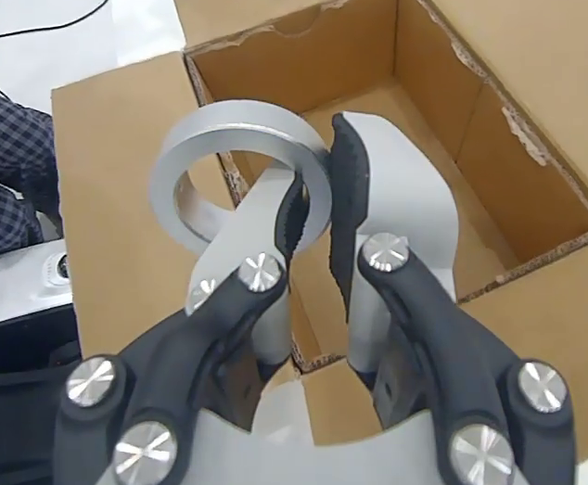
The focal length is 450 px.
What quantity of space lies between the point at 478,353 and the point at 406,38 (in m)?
0.449

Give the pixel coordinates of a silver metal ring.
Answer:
[234, 170]

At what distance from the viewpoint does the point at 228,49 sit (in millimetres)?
404

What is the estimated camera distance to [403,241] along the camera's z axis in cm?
8.7

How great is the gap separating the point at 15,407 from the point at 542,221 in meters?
0.808

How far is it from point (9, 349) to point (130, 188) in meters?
0.591

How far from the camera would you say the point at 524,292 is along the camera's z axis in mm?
271

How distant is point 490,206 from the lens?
0.443 meters

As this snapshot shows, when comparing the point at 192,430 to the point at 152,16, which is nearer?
the point at 192,430

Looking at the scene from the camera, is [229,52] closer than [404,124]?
Yes

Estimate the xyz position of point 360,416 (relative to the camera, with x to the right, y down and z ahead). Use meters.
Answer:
(0.035, 0.094, 0.260)

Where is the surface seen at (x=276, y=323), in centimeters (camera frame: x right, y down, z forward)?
(-0.4, 1.5, 9.0)

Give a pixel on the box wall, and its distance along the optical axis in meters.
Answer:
[543, 71], 0.313 meters

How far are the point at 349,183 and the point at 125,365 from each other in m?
0.057

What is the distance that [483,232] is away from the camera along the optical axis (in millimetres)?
450

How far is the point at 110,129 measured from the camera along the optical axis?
36.6cm

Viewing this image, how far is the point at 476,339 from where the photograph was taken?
75mm

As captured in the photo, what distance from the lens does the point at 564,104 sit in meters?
0.302

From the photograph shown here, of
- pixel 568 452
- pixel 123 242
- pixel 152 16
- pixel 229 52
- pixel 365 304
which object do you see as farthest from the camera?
pixel 152 16
